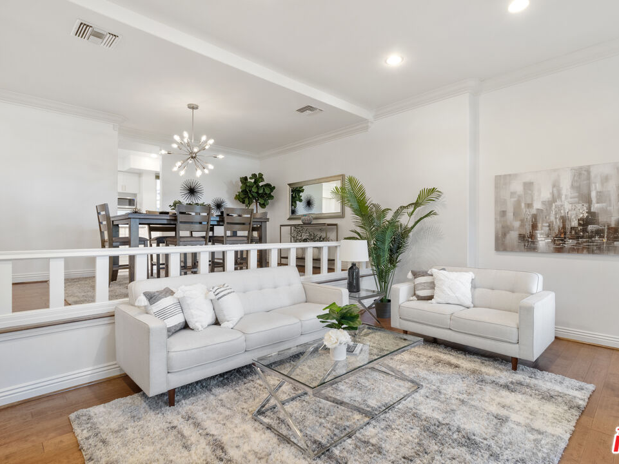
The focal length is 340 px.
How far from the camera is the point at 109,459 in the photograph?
1.60 m

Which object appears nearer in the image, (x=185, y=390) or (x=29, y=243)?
(x=185, y=390)

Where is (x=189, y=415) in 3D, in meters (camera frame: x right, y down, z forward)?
(-0.70, 1.07, 1.99)

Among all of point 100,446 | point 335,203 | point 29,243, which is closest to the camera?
point 100,446

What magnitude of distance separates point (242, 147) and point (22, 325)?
5257 mm

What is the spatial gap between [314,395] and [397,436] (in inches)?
20.7

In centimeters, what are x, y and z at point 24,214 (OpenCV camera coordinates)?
(-375, -23, 454)

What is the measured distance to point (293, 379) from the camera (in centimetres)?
169

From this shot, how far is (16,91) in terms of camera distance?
427cm

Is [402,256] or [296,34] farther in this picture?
[402,256]

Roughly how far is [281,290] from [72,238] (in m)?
3.57

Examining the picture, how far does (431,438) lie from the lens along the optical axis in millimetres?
1735

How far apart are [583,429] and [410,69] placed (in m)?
3.50

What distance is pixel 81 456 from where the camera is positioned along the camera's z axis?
1659 millimetres

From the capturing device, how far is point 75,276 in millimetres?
4913

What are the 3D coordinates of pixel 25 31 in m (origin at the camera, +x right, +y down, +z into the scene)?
(-2.43, -1.72, 2.96)

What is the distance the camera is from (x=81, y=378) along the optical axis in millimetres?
2394

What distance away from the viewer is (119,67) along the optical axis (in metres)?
3.58

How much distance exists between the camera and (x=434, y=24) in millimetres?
2944

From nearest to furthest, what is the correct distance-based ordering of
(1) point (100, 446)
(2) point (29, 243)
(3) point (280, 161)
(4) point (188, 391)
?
(1) point (100, 446) < (4) point (188, 391) < (2) point (29, 243) < (3) point (280, 161)

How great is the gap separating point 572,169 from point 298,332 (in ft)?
10.3

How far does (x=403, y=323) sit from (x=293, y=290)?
1112 millimetres
